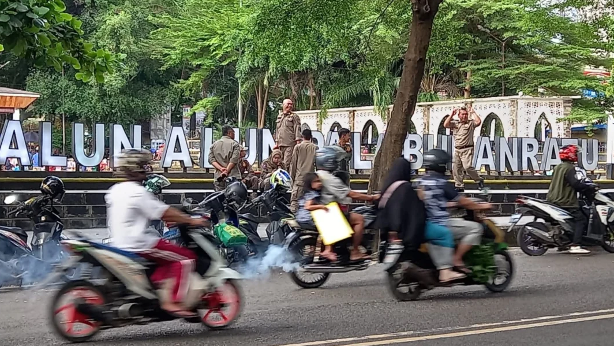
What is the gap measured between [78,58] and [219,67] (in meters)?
27.6

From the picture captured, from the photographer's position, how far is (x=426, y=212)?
8011 millimetres

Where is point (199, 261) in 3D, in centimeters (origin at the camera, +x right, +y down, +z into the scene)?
(-93, 76, 641)

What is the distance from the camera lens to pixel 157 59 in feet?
118

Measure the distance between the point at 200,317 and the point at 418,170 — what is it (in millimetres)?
13688

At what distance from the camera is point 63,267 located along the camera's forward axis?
19.7ft

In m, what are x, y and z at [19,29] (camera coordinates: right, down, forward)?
(-2.90, -1.44, 7.47)

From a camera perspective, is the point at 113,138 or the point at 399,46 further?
the point at 399,46

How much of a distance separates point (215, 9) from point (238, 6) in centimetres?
129

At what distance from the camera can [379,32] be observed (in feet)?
69.5

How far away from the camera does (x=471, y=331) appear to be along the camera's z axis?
259 inches

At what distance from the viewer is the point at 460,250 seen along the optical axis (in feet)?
26.4

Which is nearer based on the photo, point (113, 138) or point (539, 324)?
point (539, 324)

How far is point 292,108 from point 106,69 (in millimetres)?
5332

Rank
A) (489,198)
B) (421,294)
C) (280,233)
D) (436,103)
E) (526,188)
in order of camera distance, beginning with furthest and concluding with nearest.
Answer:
(436,103), (526,188), (489,198), (280,233), (421,294)

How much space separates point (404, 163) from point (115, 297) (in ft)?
12.1

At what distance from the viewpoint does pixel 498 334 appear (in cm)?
650

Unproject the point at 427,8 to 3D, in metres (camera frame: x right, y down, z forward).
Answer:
(1.94, -2.63, 11.98)

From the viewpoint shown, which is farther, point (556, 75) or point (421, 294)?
point (556, 75)

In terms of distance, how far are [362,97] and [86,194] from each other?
22367 millimetres

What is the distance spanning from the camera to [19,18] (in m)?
7.36

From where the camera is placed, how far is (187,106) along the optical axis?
40.7 metres

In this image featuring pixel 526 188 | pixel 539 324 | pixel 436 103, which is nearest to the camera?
pixel 539 324
